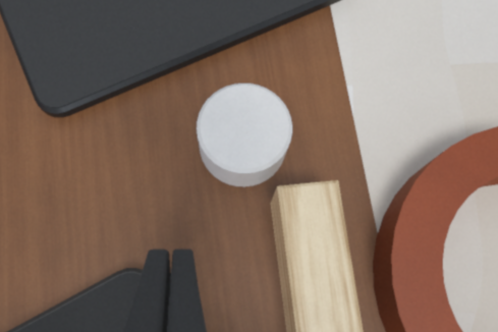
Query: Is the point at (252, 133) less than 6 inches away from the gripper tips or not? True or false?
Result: true
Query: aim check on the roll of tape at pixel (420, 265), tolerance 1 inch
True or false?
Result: false
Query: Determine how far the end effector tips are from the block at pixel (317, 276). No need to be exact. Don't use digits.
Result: two inches
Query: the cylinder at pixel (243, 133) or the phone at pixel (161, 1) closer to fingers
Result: the cylinder
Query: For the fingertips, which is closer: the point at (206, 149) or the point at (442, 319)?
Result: the point at (206, 149)
